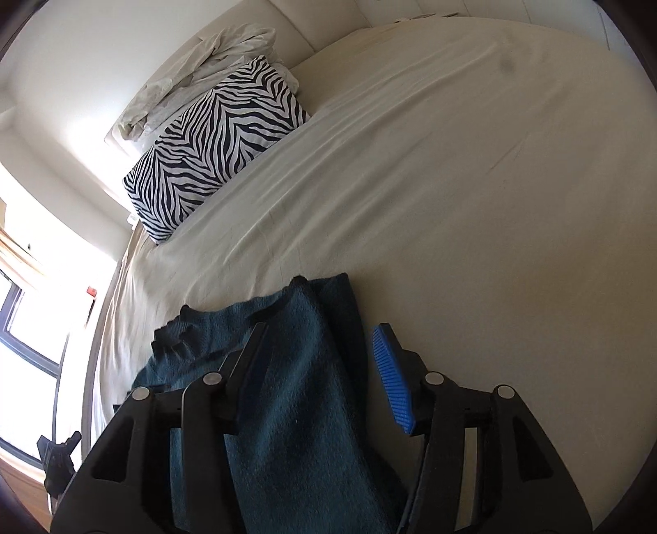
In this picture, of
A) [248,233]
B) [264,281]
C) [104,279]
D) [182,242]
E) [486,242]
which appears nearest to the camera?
[486,242]

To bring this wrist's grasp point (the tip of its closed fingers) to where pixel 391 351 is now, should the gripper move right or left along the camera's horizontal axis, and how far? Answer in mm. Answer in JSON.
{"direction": "right", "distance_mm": 27}

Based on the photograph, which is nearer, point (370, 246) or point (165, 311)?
point (370, 246)

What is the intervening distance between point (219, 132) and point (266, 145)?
13.4 cm

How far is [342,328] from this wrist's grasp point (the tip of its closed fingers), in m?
0.053

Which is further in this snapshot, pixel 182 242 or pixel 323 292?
pixel 182 242

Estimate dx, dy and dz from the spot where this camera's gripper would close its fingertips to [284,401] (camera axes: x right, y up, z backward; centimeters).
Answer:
(-2.7, -6.1, -3.2)

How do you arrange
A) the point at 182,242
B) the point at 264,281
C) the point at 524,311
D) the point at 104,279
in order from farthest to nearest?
the point at 104,279, the point at 182,242, the point at 264,281, the point at 524,311

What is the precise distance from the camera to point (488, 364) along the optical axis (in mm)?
115

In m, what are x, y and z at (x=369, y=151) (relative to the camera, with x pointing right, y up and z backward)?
(0.056, 0.132, -0.268)

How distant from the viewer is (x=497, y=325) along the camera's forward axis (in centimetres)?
12.2

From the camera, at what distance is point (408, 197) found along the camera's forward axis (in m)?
0.210

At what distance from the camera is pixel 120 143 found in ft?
3.815

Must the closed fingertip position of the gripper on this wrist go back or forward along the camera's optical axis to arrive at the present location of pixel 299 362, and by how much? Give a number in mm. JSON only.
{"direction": "forward", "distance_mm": 47}

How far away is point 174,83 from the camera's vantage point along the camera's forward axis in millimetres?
508

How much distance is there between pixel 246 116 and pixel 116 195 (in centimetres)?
187.0

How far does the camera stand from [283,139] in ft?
1.517

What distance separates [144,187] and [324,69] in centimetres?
68.2

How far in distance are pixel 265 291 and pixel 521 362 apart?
9.29 inches

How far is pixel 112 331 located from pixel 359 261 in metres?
0.815

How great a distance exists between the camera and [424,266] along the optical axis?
0.173 meters

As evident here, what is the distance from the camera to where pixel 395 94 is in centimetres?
30.2

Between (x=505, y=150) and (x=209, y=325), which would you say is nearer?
(x=505, y=150)

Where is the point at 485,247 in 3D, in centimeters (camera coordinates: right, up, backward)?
(11.5, 1.2, -14.9)

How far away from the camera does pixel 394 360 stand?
0.088 meters

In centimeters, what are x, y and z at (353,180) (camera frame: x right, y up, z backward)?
(3.5, 9.1, -25.9)

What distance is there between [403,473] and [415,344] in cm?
8.6
